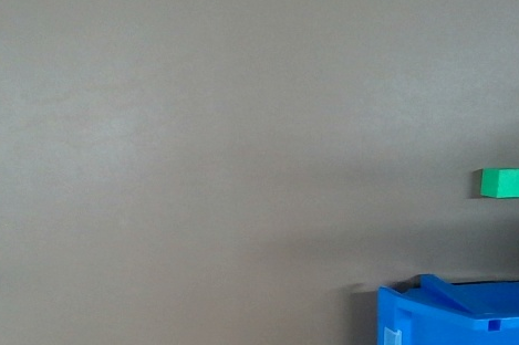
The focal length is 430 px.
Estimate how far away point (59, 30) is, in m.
0.529
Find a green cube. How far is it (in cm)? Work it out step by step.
Pixel: (500, 183)
Edges: (504, 168), (504, 197)
Size in pixels = 197 - 168 = 29 px
Physical size ~ 3.5 cm
Distance from the camera = focal length * physical size / size in pixels = 430 * 3.5 / 29 = 51.9 cm
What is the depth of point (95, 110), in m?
0.547
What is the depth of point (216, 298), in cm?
58.9
